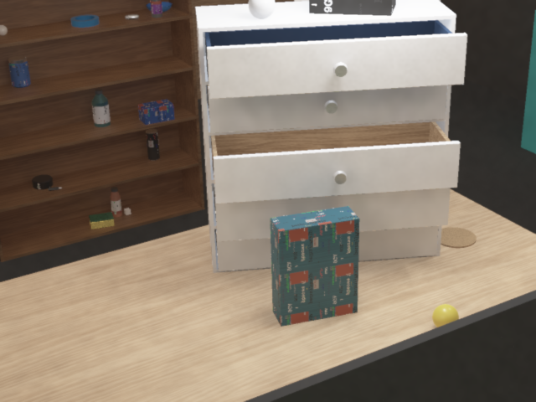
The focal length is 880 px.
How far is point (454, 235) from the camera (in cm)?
211.5
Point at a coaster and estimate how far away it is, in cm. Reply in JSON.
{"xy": [457, 237], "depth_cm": 210.7}
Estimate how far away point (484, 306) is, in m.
1.837
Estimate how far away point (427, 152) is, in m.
1.785
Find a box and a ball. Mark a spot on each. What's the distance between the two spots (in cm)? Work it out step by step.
Box: at (314, 265), depth ≈ 175.1 cm
Ball: at (444, 315), depth ≈ 173.4 cm
Offset in the image plane ≈ 27.3 cm
Depth offset = 175.1 - 173.4 = 1.7 cm
Distance = √(offset in the image plane² + depth offset²) = √(27.3² + 1.7²) = 27.4 cm
